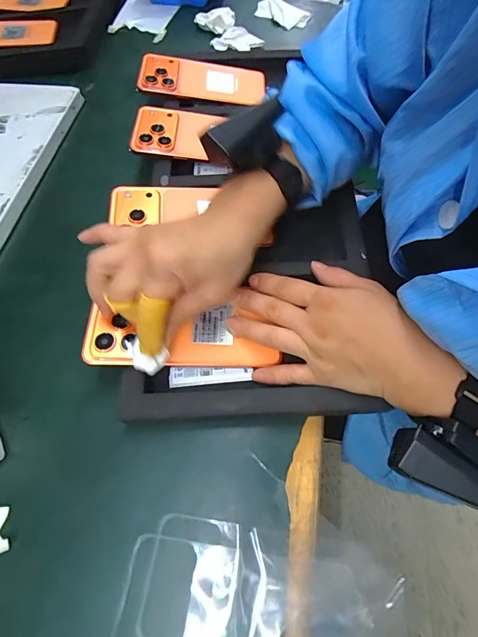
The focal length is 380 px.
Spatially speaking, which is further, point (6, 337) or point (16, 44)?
point (16, 44)

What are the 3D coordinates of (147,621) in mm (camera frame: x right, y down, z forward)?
(-58, 200, 296)

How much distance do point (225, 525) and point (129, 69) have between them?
60.6cm

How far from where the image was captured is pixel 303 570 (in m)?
0.295

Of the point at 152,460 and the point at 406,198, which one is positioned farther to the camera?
the point at 152,460

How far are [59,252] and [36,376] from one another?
132 mm

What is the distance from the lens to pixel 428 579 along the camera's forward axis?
898mm

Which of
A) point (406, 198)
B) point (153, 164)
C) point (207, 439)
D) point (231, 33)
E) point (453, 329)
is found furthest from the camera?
point (231, 33)

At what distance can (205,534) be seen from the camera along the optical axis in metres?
0.310

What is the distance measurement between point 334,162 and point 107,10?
22.91 inches

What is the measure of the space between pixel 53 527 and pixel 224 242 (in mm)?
249

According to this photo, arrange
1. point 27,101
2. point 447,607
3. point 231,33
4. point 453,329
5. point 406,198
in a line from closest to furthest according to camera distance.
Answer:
point 453,329, point 406,198, point 27,101, point 231,33, point 447,607

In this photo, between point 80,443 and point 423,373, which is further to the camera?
point 80,443

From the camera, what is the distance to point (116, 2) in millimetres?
616

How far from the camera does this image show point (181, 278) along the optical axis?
0.267 metres

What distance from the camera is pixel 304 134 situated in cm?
29.1

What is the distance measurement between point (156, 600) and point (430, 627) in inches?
35.22

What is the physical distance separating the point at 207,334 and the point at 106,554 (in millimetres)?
172

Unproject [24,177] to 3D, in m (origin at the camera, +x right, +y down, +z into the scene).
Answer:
(-0.242, -0.165, 0.435)

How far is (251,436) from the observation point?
319 millimetres

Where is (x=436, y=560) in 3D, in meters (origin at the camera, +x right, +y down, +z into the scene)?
(0.440, 0.518, 0.882)

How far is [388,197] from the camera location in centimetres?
28.2

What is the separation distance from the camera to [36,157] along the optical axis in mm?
447
